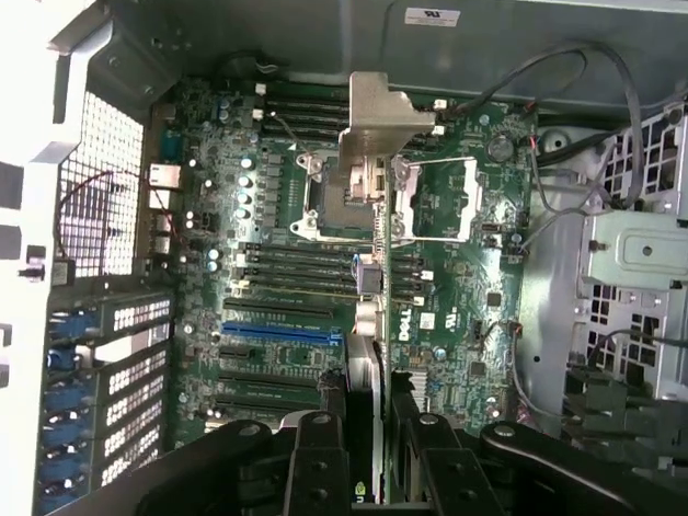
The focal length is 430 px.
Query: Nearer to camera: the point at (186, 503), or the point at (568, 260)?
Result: the point at (186, 503)
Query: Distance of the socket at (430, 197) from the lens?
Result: 0.355m
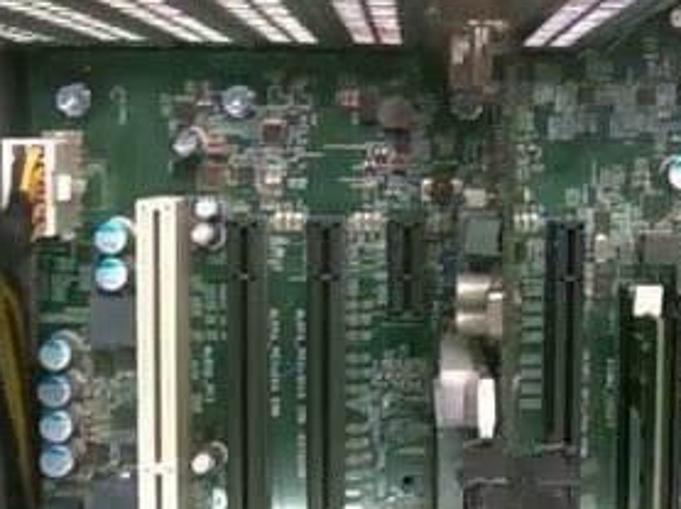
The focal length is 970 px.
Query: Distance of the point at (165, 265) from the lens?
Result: 0.244m
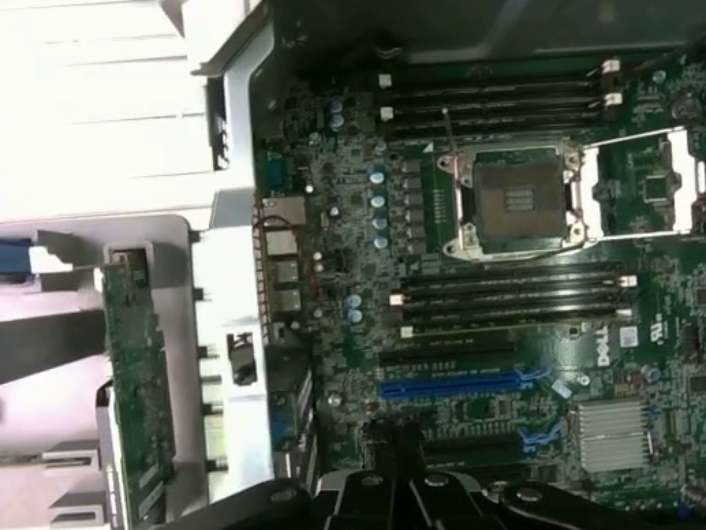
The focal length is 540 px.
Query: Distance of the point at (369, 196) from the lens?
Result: 0.348m
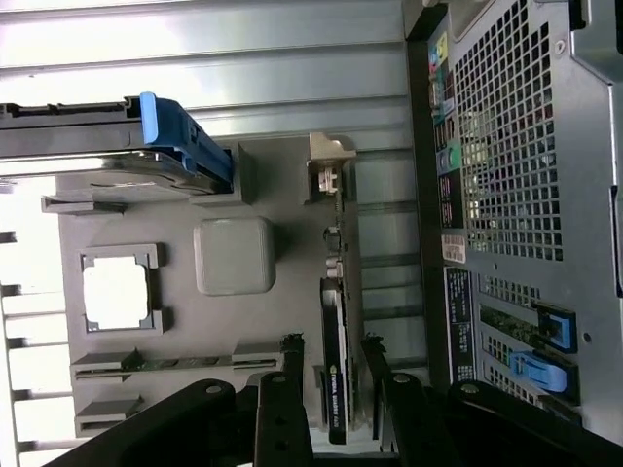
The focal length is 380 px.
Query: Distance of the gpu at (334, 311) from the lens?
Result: 0.207m
